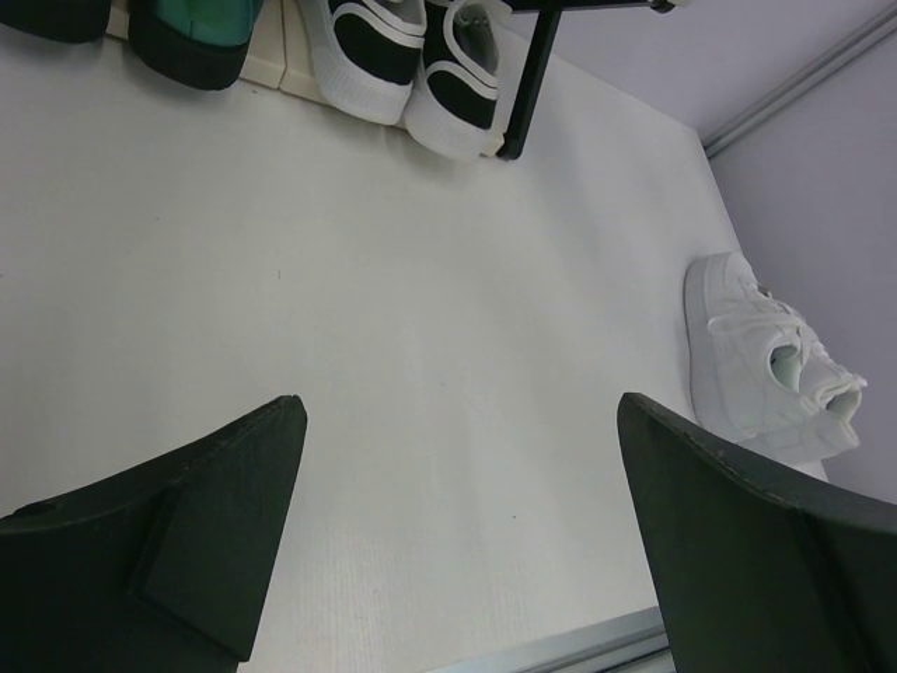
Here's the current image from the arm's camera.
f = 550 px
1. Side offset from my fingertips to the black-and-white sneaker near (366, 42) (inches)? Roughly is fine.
left 3
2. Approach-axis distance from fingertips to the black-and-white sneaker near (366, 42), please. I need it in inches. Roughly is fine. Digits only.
14
